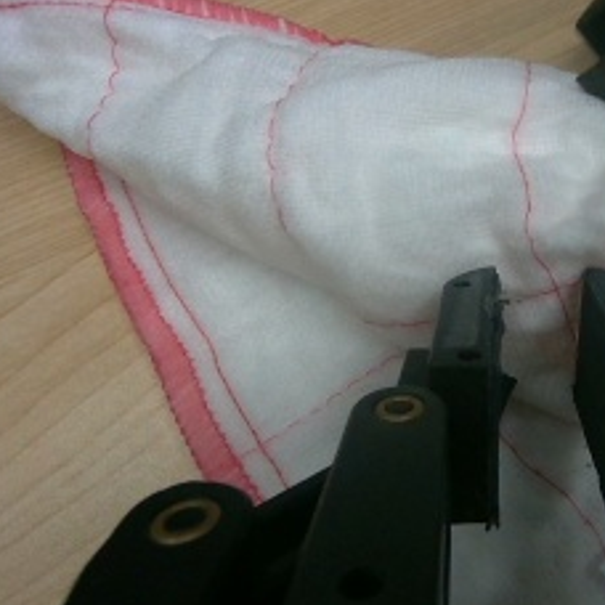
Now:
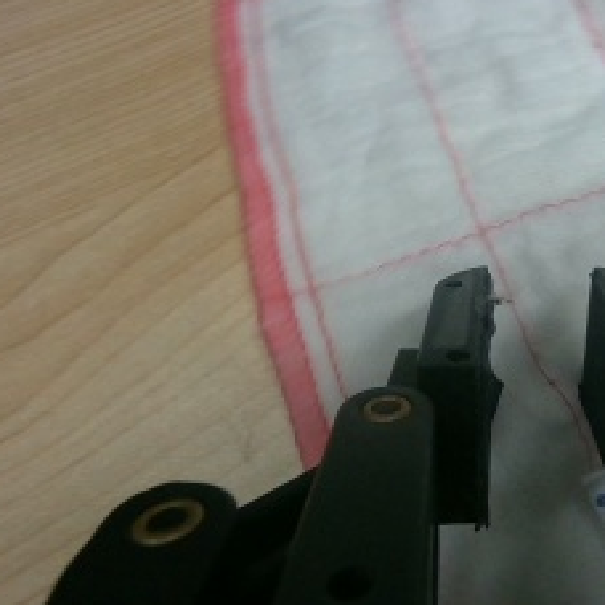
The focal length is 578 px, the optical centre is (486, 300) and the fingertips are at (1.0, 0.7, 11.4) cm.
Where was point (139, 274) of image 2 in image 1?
[61, 352]
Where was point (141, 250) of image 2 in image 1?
[65, 326]
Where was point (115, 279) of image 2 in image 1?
[36, 358]
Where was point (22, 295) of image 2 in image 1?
out of view
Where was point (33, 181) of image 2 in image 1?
out of view
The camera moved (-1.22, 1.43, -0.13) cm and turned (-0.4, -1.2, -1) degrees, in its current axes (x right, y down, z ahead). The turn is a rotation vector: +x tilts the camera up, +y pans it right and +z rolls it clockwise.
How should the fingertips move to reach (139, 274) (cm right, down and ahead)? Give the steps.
Match in image 1: (61, 352)
Lens distortion: small
Corrected for the turn = (61, 352) rotated by (0.4, 1.2, 1) degrees = (79, 340)
Parallax in y = 340 − 274 = 66 px
Pixels from centre = 340 − 300 = 40 px
Depth = (focal length × move down − pixels from centre × move ahead) / parallax = (578 × 1.43 − 40 × (-0.13)) / 66 = (826.54 − (-5.2)) / 66 = 831.74 / 66 = 12.6 cm
Right of the camera = (x − centre x) × depth / focal length = (139 − 486) × 12.6 / 578 = -7.6 cm
Down from the camera = (y − centre y) × depth / focal length = (274 − 300) × 12.6 / 578 = -0.6 cm
Offset = (right, down, depth) − fingertips = (-7.6, -0.6, 12.6) − (1.0, 0.7, 11.4) = (-8.6, -1.3, 1.2) cm
Between the fingers? no
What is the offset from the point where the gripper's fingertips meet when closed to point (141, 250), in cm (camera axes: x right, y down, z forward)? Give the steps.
Match in image 1: (65, 326)
Lens distortion: small
Corrected for the turn = (65, 326) rotated by (0.4, 1.2, 1) degrees = (83, 314)
Parallax in y = 314 − 250 = 64 px
Pixels from centre = 314 − 300 = 14 px
Depth = (focal length × move down − pixels from centre × move ahead) / parallax = (578 × 1.43 − 14 × (-0.13)) / 64 = (826.54 − (-1.82)) / 64 = 828.36 / 64 = 12.9 cm
Right of the camera = (x − centre x) × depth / focal length = (141 − 486) × 12.9 / 578 = -7.7 cm
Down from the camera = (y − centre y) × depth / focal length = (250 − 300) × 12.9 / 578 = -1.1 cm
Offset = (right, down, depth) − fingertips = (-7.7, -1.1, 12.9) − (1.0, 0.7, 11.4) = (-8.7, -1.8, 1.5) cm
Between the fingers? no
